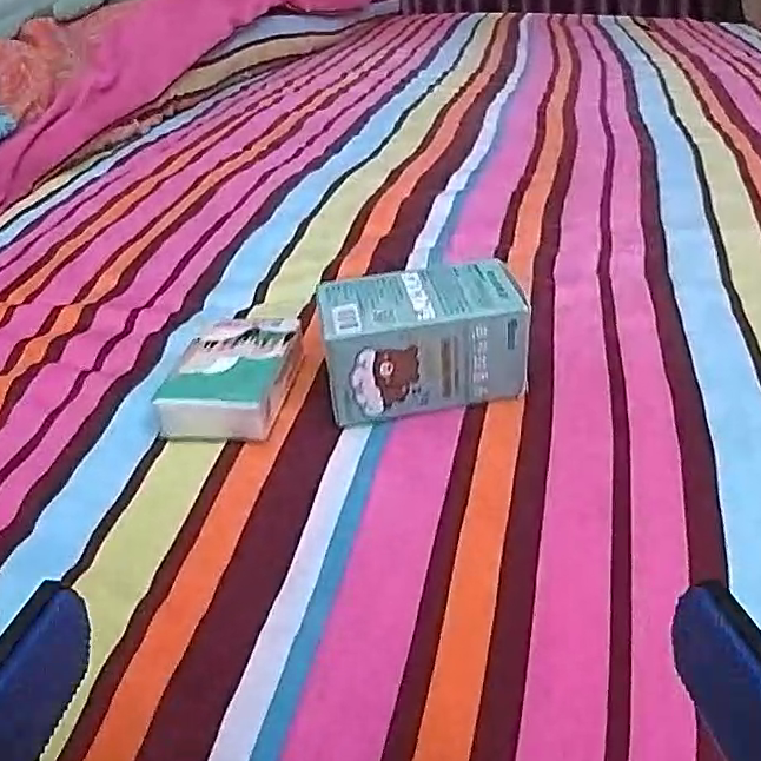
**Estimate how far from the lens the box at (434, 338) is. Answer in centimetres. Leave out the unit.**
29.2

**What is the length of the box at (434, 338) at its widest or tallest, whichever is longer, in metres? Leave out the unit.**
0.083

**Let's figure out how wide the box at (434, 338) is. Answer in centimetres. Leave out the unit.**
5.9

